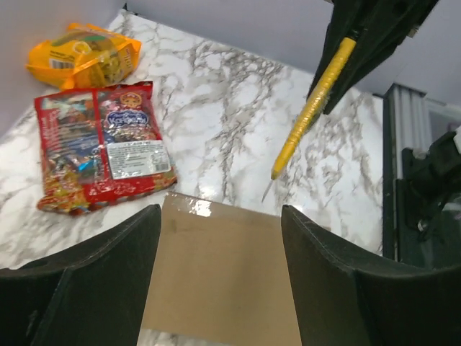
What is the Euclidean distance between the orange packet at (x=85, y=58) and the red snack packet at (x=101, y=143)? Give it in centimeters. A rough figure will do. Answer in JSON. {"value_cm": 17}
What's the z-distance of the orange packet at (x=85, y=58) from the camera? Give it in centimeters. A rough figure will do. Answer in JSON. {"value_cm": 50}
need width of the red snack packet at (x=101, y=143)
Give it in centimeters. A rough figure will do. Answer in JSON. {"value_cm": 20}
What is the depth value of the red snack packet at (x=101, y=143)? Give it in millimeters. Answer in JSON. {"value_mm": 463}
